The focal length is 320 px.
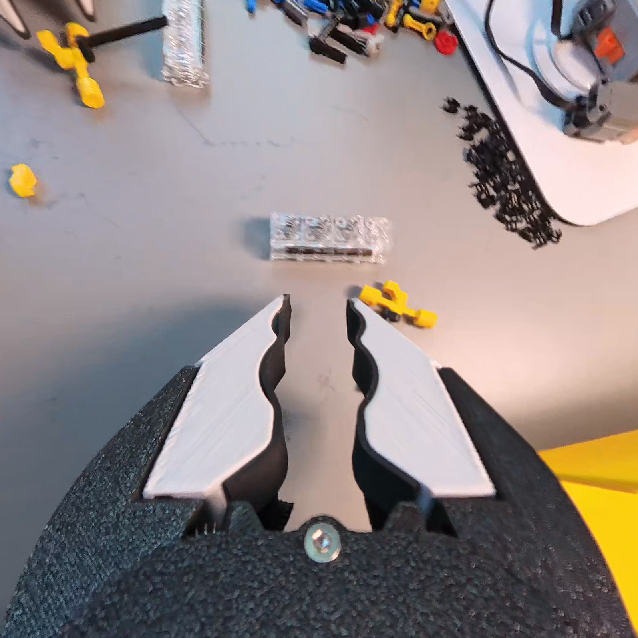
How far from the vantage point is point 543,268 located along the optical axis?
0.684 ft

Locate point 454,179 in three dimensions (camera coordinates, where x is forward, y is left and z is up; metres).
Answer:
(0.212, -0.088, 0.089)

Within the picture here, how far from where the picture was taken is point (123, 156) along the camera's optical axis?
0.599 ft

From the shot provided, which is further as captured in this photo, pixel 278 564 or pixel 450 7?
pixel 450 7

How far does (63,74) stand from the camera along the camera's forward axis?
0.187m

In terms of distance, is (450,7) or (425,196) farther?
(450,7)

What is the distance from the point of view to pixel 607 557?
6.64 inches

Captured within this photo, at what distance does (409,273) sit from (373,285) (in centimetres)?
2.4

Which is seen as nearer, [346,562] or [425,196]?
[346,562]

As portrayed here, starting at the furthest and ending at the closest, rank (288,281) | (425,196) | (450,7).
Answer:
(450,7)
(425,196)
(288,281)

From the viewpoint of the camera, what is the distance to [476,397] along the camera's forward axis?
3.29 inches

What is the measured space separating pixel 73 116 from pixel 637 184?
360 millimetres

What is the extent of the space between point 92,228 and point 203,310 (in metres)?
0.071

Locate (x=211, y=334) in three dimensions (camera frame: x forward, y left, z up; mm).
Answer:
(170, 56, -9)

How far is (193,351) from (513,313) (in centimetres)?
18.9

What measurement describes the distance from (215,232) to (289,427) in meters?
0.113

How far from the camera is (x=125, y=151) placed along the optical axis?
7.22 inches

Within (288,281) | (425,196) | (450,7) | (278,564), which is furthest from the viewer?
(450,7)

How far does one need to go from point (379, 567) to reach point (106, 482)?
5.4 cm

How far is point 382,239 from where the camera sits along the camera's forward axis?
17.7 centimetres

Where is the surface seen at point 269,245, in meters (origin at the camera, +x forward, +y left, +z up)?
(0.185, 0.028, 0.041)

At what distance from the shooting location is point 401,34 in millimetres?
229

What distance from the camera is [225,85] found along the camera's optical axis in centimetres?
20.1
